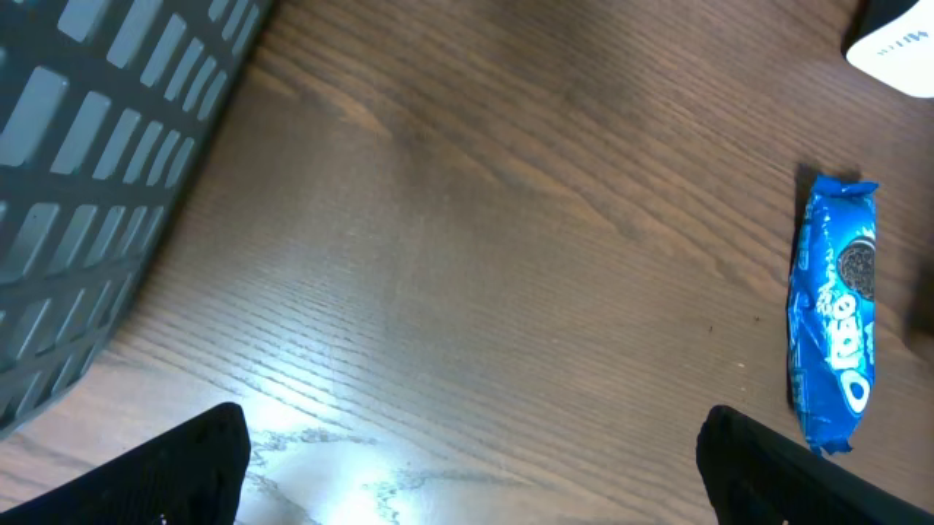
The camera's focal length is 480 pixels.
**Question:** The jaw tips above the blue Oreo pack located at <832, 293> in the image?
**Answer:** No.

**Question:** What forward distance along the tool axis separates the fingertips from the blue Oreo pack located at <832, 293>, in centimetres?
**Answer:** Approximately 21.7 cm.

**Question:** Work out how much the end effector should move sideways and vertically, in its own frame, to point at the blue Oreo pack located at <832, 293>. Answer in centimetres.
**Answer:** It's 25.5 cm to the right and 9.2 cm down.

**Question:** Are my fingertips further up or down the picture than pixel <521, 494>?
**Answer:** In the picture, the fingertips appear further up.

